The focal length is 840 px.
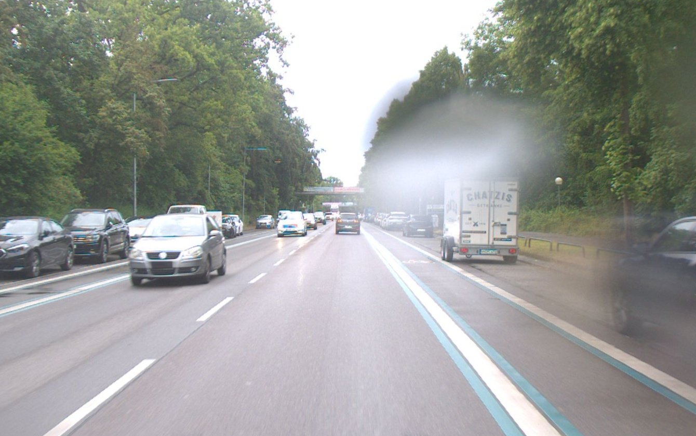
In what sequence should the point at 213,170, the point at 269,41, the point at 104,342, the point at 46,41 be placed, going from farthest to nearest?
the point at 213,170 > the point at 269,41 > the point at 46,41 > the point at 104,342

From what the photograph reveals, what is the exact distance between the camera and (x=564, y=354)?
9.02m

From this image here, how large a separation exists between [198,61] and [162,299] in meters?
40.5

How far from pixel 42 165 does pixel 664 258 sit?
2327 cm

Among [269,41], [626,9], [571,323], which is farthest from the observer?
[269,41]

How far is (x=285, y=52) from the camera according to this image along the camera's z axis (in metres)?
53.1

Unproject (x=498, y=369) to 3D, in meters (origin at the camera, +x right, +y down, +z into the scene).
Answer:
(1.47, 1.40, 8.17)

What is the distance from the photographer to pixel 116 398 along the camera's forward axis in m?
6.62

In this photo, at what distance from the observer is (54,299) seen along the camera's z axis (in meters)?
15.0

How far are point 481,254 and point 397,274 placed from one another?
583 cm

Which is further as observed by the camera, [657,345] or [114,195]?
[114,195]

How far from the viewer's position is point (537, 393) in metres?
7.15

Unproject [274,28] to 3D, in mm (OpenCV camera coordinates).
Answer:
(-4670, -11523, 53369)

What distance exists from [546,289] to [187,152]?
45.8 metres

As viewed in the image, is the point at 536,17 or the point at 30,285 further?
the point at 536,17

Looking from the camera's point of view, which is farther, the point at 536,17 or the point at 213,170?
the point at 213,170

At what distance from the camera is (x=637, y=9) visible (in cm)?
2009

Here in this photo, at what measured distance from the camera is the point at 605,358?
29.0 ft

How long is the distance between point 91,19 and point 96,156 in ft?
22.5

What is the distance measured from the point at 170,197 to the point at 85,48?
14.4 m

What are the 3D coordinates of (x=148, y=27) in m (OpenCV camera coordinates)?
(-11.49, -10.49, 48.44)

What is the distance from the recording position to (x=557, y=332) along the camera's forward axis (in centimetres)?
1092

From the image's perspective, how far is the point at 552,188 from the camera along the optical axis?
64127mm
